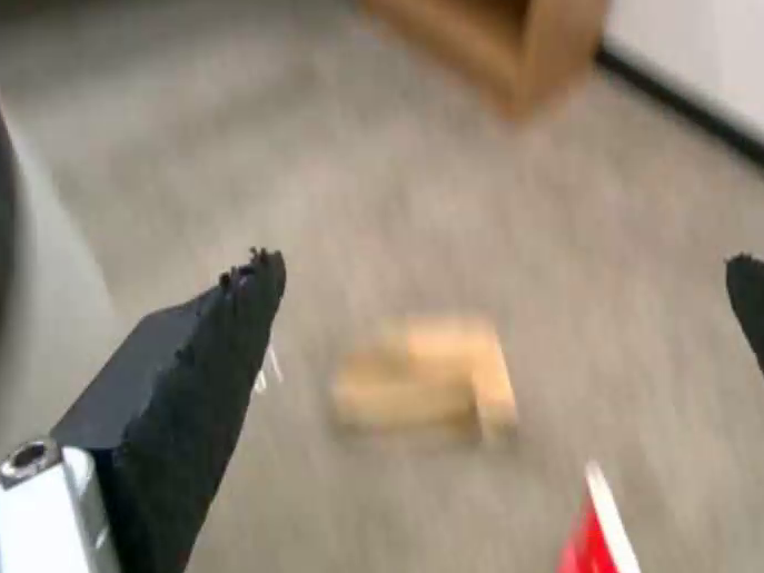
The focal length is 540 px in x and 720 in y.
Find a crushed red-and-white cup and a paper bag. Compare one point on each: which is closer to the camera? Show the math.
Crushed red-and-white cup: at (596, 561), depth ≈ 45.3 cm
Paper bag: at (428, 384), depth ≈ 54.9 cm
Comparison: 45.3 < 54.9
Closer: crushed red-and-white cup
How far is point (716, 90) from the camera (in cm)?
103.8
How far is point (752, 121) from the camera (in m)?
1.019
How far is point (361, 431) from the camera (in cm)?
55.6
